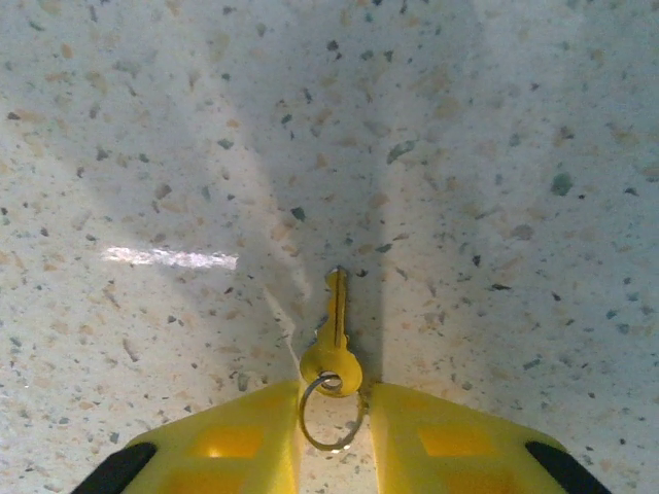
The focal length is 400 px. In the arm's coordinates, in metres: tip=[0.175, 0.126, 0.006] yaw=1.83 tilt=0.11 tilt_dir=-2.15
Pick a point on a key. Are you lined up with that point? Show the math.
Key: pixel (327, 355)
Going straight down, the gripper lands at: (337, 400)
Gap right in the picture ≈ -0.001 m
Gap up in the picture ≈ 0.015 m
Picture right, in the arm's axes = (cos(yaw), sin(yaw)) = (cos(1.83), sin(1.83)) = (-0.256, 0.967)
Picture up, in the arm's axes = (-sin(yaw), cos(yaw)) = (-0.967, -0.256)
Move = gap right × picture right + gap up × picture up = -0.001 × (-0.256, 0.967) + 0.015 × (-0.967, -0.256) = (-0.014, -0.005) m
Goal = tip + move = (0.175, 0.126) + (-0.014, -0.005) = (0.161, 0.121) m
Distance to move = √((-0.014)² + (-0.005)²) = 0.015 m
Lined up (within 0.02 m)? 0.015 < 0.02, so yes
